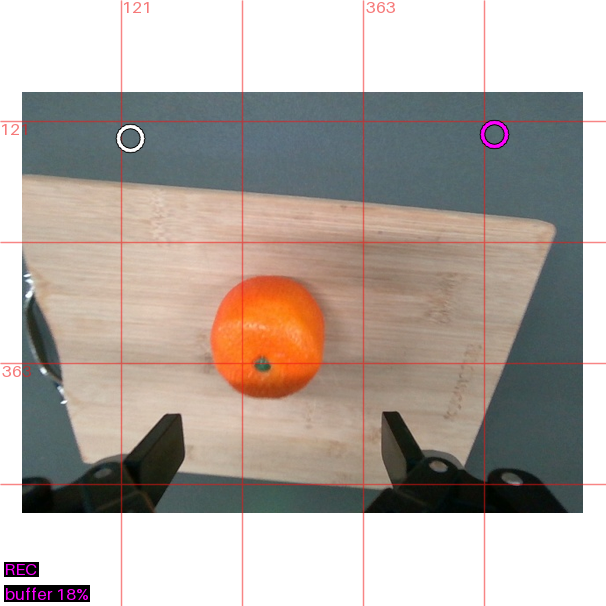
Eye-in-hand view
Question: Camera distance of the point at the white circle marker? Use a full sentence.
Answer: Looking through the camera, the point at the white circle marker is about 20.0 centimeters away.

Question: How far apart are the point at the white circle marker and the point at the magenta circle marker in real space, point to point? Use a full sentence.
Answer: In the real scene, the point at the white circle marker and the point at the magenta circle marker are separated by 21.3 centimeters, point to point.

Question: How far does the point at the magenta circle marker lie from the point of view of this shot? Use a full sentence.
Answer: The distance from the camera to the point at the magenta circle marker is 19.3 centimeters.

